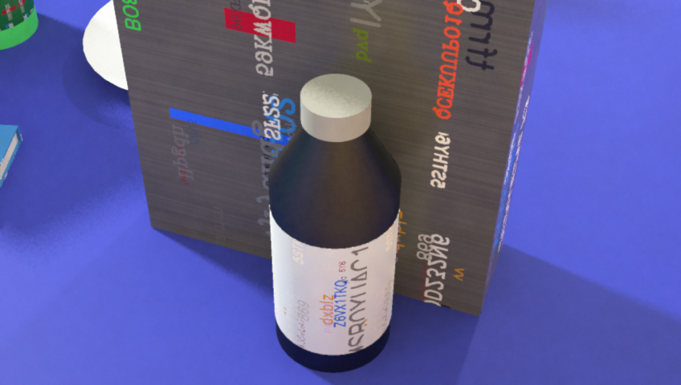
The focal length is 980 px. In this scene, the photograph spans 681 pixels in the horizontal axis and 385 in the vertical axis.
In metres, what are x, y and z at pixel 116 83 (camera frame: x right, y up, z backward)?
(-0.147, 0.071, -0.643)

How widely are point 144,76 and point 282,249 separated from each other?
0.382ft

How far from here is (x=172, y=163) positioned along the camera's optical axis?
1.728 ft

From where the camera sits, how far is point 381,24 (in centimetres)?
42.1

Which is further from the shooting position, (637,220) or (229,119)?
(637,220)

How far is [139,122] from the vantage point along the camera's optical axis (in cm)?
51.4

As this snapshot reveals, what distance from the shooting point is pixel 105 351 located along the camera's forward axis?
1.660 feet

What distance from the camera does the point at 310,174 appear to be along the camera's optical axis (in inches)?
16.58

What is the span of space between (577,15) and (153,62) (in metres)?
0.376

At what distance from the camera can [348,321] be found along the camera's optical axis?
47.1cm

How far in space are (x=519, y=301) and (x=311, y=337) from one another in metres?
0.124

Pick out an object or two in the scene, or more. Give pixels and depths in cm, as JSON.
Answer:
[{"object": "bottle", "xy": [334, 230], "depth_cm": 42.6}]

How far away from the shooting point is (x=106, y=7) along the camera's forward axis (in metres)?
0.708

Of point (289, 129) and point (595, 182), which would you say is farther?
point (595, 182)

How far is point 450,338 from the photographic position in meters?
0.515

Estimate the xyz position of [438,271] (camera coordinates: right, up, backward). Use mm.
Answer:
(51, -41, -512)

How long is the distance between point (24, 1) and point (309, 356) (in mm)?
357

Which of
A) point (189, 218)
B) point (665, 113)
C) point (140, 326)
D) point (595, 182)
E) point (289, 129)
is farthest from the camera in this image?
point (665, 113)
